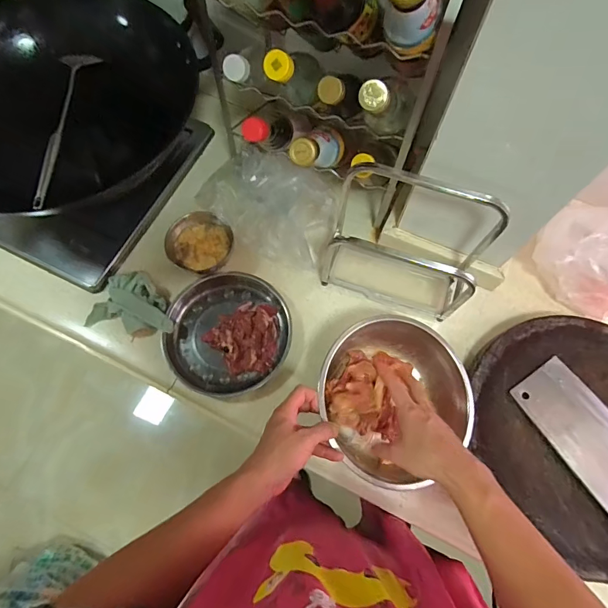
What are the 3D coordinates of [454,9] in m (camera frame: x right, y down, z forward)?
(0.148, -0.289, 0.388)

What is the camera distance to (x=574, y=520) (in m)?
0.535

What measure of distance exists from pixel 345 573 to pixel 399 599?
5.0 cm

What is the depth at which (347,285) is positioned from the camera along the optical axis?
69.4cm

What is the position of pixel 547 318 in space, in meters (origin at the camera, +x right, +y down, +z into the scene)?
(0.395, 0.024, 0.644)

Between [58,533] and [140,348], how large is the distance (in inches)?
40.75

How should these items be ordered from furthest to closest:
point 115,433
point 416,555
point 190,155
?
point 115,433 > point 190,155 > point 416,555

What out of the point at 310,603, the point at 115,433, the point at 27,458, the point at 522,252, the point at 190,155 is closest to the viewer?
the point at 310,603

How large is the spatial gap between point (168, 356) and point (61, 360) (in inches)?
43.93

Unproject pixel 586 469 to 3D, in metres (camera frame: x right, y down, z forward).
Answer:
(0.398, 0.233, 0.559)

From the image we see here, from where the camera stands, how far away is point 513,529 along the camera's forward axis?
1.220 feet

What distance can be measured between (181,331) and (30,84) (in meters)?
0.515

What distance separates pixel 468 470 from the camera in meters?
0.417

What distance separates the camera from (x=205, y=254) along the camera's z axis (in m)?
0.691

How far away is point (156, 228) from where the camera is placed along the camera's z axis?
2.505 ft

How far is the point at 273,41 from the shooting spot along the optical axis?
0.663 meters

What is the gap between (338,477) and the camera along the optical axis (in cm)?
60.7

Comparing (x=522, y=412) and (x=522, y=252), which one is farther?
(x=522, y=252)

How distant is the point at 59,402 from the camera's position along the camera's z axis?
151.9 cm

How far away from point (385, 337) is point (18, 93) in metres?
0.755

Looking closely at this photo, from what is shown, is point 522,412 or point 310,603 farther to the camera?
point 522,412

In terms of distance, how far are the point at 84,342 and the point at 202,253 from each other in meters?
0.259

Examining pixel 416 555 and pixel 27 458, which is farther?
pixel 27 458
